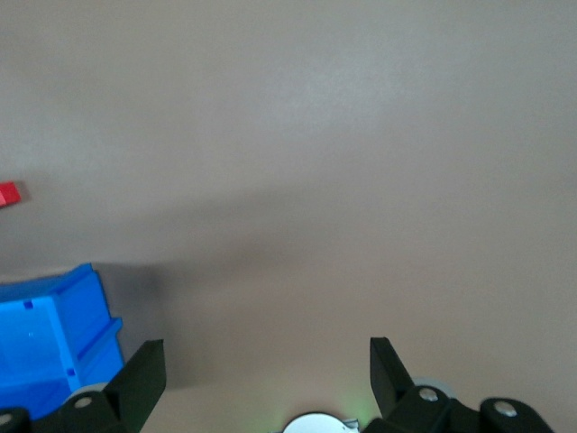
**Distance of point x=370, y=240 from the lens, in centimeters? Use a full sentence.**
From where the picture was taken, point x=370, y=240 is about 62.5 cm away.

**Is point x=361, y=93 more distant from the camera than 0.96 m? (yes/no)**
No

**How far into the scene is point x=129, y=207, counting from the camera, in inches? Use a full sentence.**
Along the camera's viewing axis, point x=129, y=207 is 24.2 in out.

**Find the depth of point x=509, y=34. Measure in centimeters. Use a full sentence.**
The z-distance from the camera to point x=509, y=34 is 54.8 cm.

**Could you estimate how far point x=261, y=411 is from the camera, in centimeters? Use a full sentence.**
Looking through the camera, point x=261, y=411 is about 70.7 cm away.

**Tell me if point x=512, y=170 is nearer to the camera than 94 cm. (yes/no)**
Yes

